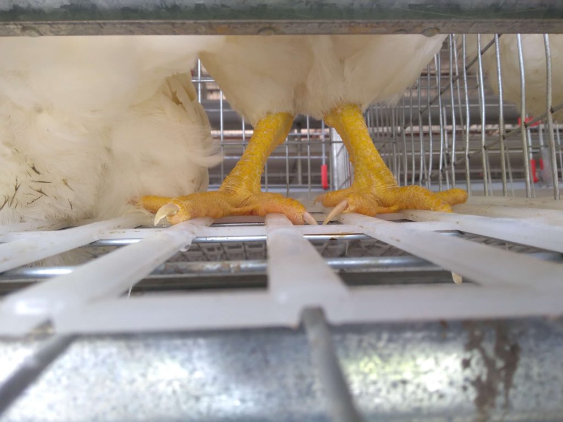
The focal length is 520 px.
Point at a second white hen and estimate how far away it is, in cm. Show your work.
Location: (319, 96)
Opposite edges: (157, 215), (443, 40)
Span in pixels = sqrt((443 - 157)^2 + (215 - 40)^2) = 335 px
Actual span: about 16.5 cm
Distance from the camera = focal length * actual span / span in pixels = 520 * 16.5 / 335 = 25.6 cm
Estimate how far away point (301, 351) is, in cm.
11.2
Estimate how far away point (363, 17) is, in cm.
14.9
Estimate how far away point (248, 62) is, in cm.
24.6
